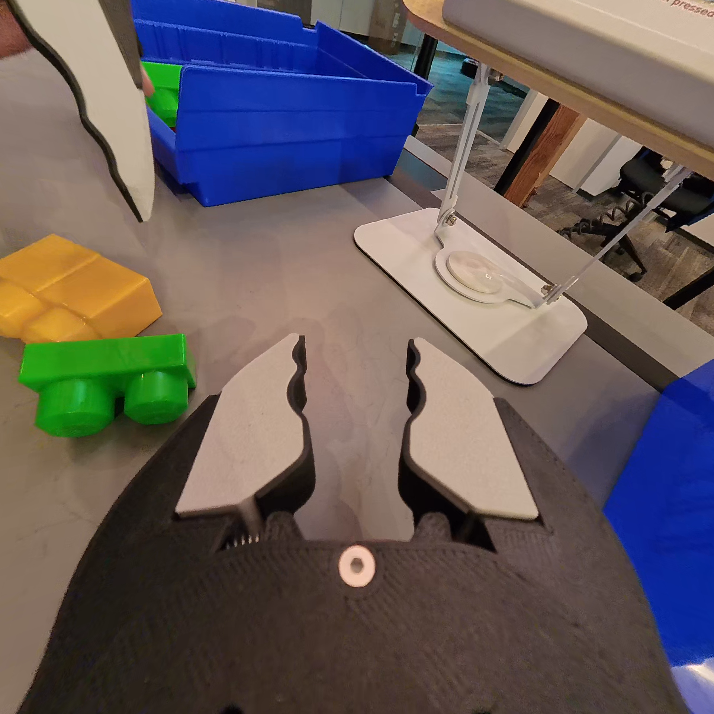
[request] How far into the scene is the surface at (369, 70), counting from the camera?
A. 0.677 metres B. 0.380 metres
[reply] B
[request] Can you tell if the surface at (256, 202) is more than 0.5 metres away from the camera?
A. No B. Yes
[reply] A
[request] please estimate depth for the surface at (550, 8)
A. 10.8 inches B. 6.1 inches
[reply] B
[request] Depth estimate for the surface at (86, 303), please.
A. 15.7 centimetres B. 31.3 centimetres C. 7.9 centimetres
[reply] A
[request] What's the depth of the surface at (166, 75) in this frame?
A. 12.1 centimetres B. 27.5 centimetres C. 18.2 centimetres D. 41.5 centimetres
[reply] B
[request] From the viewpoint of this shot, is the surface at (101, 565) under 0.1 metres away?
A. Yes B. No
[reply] A
